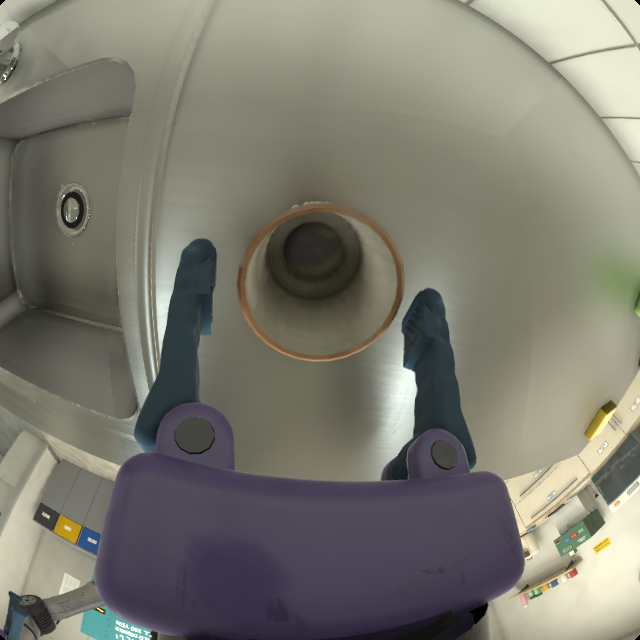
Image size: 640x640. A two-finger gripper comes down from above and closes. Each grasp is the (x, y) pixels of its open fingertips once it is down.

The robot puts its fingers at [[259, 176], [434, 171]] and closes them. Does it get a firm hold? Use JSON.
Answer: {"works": false, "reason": "slips"}

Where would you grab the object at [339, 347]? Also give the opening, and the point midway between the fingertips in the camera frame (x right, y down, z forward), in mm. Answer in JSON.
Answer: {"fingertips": [[231, 260], [400, 249]], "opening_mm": 88, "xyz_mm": [-1, -34, 133]}

